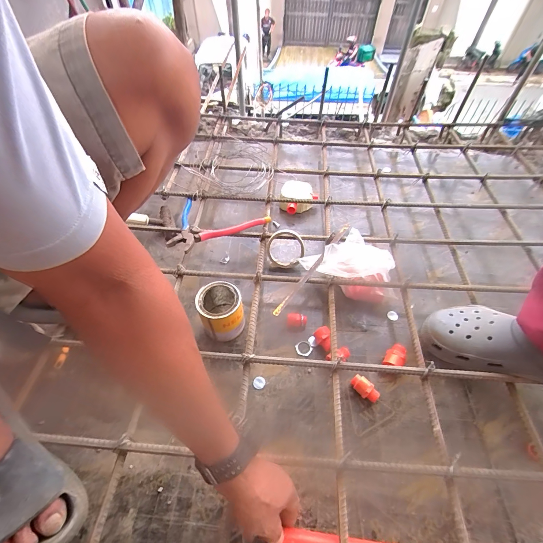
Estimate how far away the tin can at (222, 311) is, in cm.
56.0
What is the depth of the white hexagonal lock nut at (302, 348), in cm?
56.1
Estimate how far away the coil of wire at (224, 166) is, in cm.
81.3
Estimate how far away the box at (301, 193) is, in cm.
81.7
